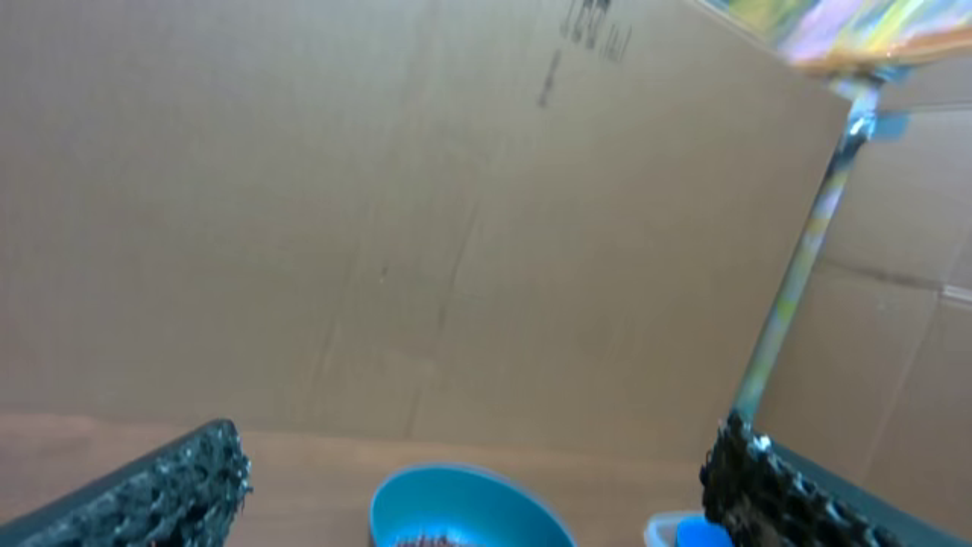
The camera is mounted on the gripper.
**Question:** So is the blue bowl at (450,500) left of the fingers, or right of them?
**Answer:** left

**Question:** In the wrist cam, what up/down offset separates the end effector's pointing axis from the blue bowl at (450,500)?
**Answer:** 0.311 metres down

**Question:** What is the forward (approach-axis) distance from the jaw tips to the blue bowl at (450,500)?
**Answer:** 0.242 metres

